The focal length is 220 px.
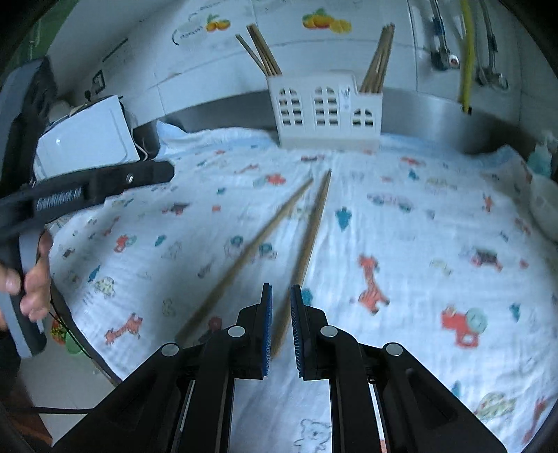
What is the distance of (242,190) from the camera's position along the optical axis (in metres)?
0.281

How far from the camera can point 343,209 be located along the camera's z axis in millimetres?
220

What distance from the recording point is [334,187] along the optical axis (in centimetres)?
25.4

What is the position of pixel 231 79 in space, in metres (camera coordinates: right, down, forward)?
(-0.110, -0.371, 0.398)

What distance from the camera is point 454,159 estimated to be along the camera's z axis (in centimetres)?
29.4

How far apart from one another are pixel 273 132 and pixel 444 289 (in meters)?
0.432

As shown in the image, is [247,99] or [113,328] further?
[247,99]

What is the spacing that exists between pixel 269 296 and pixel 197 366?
2.11 inches

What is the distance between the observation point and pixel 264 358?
70mm

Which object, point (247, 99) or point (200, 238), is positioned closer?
point (200, 238)

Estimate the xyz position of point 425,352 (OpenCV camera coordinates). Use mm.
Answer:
(97, 76, 102)

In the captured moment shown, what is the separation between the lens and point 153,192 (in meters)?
0.340

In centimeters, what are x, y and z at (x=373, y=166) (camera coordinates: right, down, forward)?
(14.3, -10.6, 28.8)

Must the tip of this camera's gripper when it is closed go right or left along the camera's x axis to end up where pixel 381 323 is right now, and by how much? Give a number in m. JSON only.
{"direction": "right", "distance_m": 0.069}

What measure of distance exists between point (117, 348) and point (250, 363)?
154 millimetres

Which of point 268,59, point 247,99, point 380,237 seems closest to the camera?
point 380,237

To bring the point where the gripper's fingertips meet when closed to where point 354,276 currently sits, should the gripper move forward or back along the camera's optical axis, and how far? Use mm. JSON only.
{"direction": "forward", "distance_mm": 29}

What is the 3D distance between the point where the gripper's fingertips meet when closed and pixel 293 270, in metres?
0.046

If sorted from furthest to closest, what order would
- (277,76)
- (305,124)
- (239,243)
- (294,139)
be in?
(294,139) → (305,124) → (277,76) → (239,243)

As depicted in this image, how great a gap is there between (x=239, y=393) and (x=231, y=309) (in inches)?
2.54

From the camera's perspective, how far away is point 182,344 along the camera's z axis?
5.28 inches

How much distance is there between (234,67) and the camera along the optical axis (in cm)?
37.5

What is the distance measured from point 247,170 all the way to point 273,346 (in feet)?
0.886

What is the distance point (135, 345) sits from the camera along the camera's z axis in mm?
133

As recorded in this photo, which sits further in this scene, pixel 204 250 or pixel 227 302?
pixel 204 250

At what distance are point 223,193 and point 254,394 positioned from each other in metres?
0.246

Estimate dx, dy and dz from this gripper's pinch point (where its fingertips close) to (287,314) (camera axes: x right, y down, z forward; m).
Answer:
(0.005, 0.018, 0.015)
